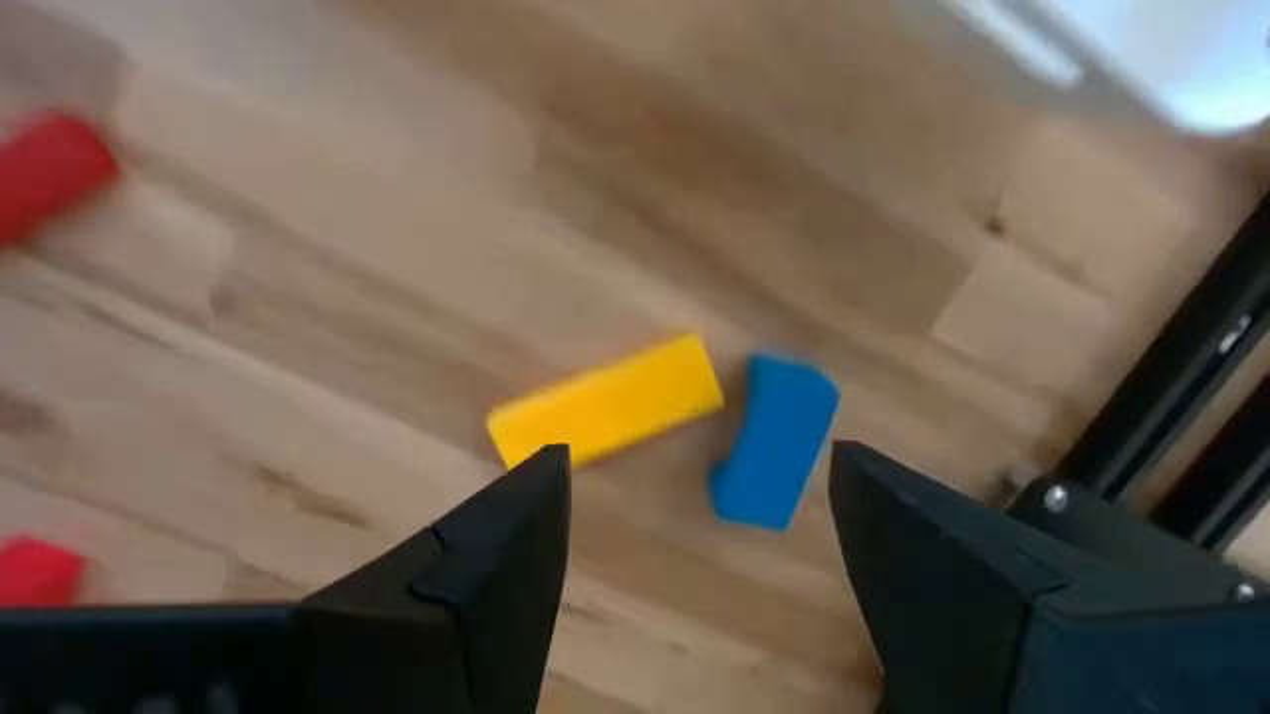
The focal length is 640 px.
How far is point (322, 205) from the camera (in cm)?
23.4
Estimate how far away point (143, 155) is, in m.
0.227
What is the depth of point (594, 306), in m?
0.250
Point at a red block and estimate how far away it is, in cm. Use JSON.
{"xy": [42, 568], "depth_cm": 25.9}
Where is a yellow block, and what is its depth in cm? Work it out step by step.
Location: (616, 405)
Opposite edges: (499, 451), (711, 368)
Span in the image = √((711 − 499)² + (451 − 368)²) = 228 px
True span ≈ 9.0 cm
Depth = focal length × true span ÷ span in the image = 640 × 9.0 ÷ 228 = 25.3 cm
